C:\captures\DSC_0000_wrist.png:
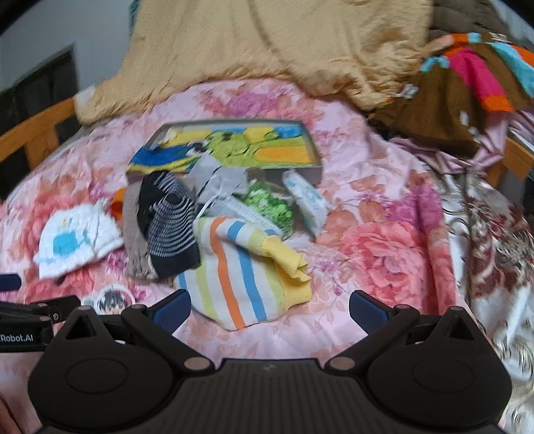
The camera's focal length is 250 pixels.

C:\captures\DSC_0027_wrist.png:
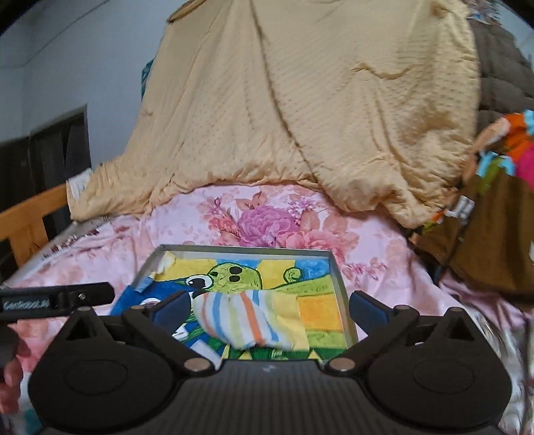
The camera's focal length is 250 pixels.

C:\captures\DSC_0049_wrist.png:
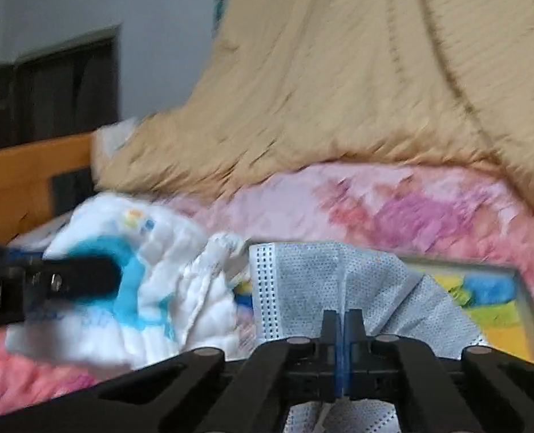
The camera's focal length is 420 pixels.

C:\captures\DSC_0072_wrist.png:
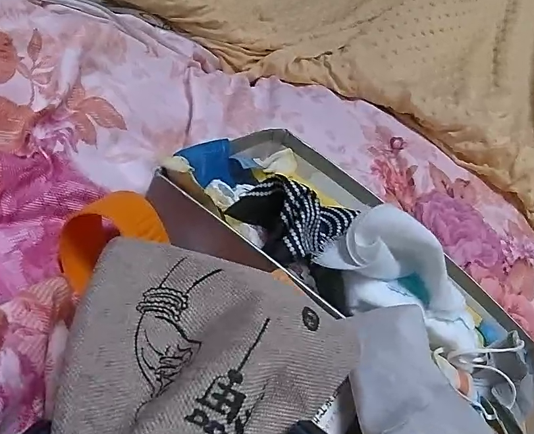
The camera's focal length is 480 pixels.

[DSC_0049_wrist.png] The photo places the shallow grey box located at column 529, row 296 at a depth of 405 millimetres.
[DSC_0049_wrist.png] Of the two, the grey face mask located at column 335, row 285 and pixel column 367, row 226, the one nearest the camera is the grey face mask located at column 335, row 285.
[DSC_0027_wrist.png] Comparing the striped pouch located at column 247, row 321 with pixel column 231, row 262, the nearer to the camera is the striped pouch located at column 247, row 321.
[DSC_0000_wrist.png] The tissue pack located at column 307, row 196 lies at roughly 332 millimetres from the camera.
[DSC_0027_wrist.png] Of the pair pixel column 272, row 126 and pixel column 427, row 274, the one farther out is pixel column 272, row 126.
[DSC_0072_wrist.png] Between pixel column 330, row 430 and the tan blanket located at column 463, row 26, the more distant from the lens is the tan blanket located at column 463, row 26.
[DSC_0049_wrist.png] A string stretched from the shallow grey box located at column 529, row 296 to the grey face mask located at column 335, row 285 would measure 369 millimetres.
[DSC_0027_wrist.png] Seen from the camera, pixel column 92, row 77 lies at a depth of 1004 millimetres.
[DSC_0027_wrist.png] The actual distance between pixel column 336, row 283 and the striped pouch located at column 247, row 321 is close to 189 millimetres.
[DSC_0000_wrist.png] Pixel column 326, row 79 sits 548 millimetres from the camera.
